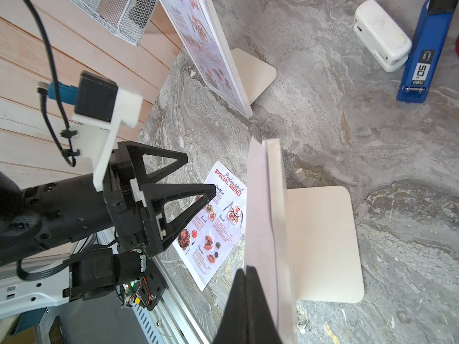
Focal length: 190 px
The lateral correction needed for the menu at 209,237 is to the left.
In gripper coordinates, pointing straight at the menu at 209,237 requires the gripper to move down.
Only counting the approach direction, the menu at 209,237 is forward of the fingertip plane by 234 mm.
